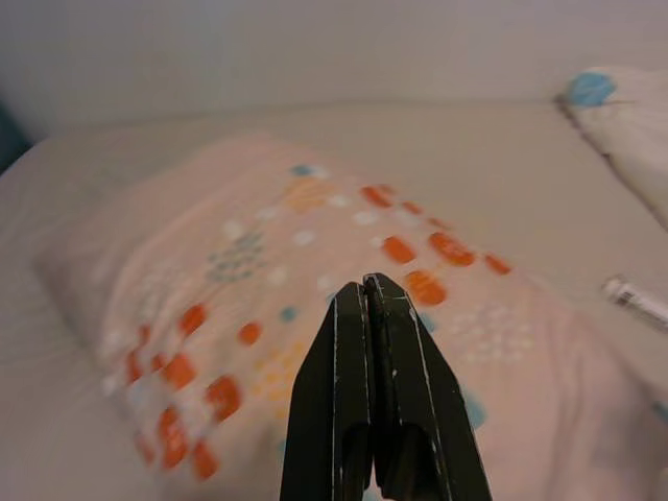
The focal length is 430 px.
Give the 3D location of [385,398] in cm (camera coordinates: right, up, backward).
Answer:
(0.8, -2.5, -7.2)

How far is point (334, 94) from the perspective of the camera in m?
0.89

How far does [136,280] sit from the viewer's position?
0.39 m

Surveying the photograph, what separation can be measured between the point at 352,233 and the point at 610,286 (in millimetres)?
366

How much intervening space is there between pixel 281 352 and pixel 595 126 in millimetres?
778

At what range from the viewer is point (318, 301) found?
341mm

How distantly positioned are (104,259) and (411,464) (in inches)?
17.02

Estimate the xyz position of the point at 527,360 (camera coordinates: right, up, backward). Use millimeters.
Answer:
(144, -84, -319)

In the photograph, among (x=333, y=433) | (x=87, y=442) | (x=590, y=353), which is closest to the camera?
(x=333, y=433)

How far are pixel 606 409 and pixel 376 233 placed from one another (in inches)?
8.81

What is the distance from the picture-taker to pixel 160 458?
1.071ft

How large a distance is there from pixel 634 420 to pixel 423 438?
340mm

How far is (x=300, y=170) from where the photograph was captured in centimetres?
45.2

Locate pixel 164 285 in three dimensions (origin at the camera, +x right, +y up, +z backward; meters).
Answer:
(-0.153, -0.032, -0.380)

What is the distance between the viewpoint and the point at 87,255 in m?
0.45

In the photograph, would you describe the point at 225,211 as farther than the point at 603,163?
No

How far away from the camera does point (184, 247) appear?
39.6 cm

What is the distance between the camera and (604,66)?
855 millimetres

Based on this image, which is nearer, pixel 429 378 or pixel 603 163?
pixel 429 378

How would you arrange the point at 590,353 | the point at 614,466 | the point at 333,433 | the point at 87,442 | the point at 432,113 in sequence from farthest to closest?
the point at 432,113 > the point at 87,442 > the point at 590,353 > the point at 614,466 > the point at 333,433

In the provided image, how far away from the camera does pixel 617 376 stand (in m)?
0.33

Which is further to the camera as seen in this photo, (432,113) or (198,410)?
(432,113)

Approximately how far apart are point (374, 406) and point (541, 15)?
94.9 cm
